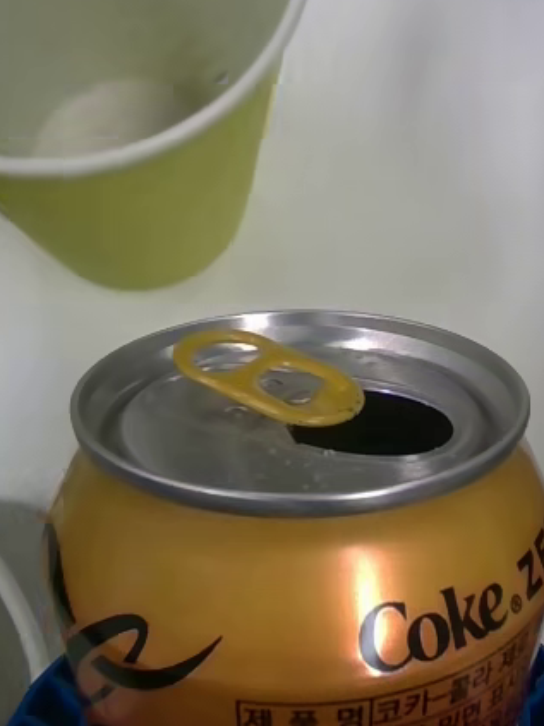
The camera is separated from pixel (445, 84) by 0.53 meters.
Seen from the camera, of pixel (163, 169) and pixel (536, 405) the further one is pixel (536, 405).
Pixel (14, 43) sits 0.44 meters from the camera.
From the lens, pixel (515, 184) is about 0.52 meters away.
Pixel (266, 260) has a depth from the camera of 0.50 meters.
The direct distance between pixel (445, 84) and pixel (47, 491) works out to 0.42 meters.
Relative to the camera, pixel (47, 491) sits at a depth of 0.46 meters.
